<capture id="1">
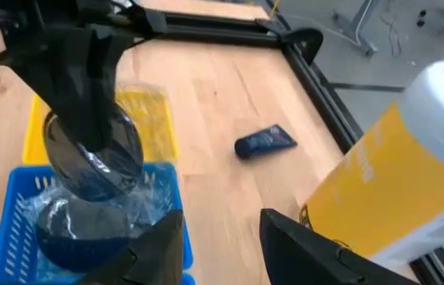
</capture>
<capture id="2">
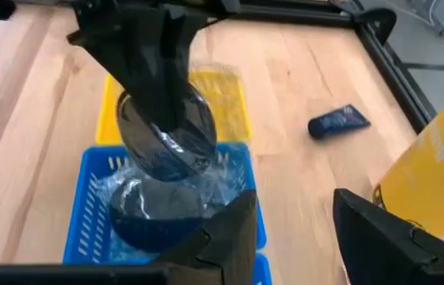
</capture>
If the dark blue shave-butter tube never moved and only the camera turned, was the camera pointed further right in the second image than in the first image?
no
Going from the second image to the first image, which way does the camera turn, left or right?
right
